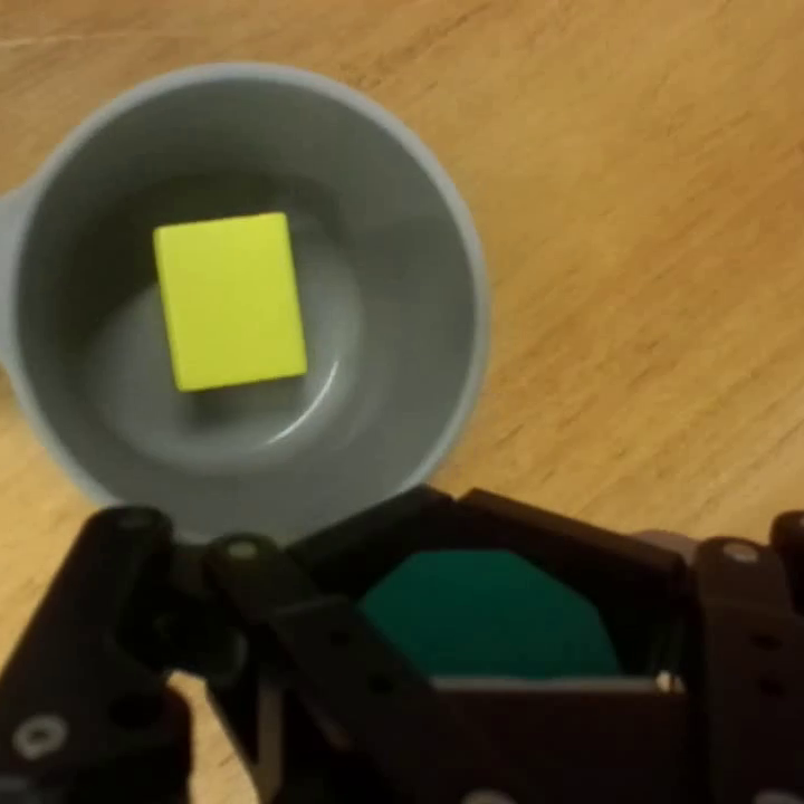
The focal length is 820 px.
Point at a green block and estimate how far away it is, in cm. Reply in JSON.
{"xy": [491, 616], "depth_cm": 10.6}
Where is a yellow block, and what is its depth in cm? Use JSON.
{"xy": [229, 300], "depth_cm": 16.4}
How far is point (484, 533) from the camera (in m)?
0.13
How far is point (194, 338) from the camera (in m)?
0.16
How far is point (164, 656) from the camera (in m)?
0.10
